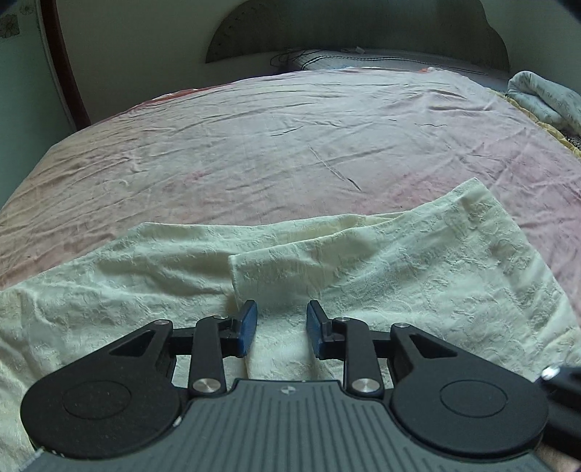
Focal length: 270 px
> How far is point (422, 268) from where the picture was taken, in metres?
Maybe 0.164 m.
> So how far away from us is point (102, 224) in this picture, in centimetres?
Roughly 25.0 cm.
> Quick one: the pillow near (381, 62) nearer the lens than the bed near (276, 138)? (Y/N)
N
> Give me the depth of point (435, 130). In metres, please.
Depth: 0.343 m.
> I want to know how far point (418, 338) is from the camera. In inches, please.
About 3.3 in.
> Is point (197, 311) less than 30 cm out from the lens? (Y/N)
Y
